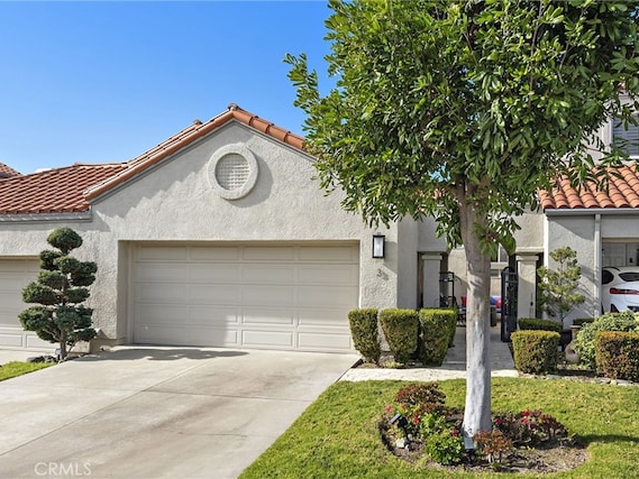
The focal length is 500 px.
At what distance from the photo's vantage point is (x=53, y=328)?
1039 cm

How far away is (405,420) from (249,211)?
6360mm

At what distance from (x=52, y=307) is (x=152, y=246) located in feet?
8.20

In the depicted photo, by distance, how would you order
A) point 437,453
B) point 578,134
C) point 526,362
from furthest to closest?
point 526,362, point 437,453, point 578,134

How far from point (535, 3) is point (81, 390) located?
26.3 ft

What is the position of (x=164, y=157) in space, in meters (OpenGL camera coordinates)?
(-3.45, 1.83, -11.14)

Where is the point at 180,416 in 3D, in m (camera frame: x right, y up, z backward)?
(-1.84, -2.34, -6.61)

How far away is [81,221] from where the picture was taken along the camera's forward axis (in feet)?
38.1

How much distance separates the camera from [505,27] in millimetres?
4065

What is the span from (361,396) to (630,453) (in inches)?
131

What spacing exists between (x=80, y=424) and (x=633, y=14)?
743 cm

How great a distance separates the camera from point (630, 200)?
11.1m

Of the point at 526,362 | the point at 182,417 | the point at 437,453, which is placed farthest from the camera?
the point at 526,362

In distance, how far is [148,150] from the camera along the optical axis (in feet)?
41.2

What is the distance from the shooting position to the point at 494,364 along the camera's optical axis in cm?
947

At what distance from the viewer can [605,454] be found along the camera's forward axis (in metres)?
4.93

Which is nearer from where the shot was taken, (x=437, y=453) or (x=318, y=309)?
(x=437, y=453)

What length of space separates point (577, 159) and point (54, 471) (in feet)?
18.5

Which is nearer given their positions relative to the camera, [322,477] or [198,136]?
[322,477]

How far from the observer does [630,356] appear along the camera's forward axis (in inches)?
311

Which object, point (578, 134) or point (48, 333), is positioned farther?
point (48, 333)

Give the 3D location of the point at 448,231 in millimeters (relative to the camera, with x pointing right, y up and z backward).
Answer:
(1551, 95, -5999)

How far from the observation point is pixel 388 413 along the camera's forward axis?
5986 millimetres
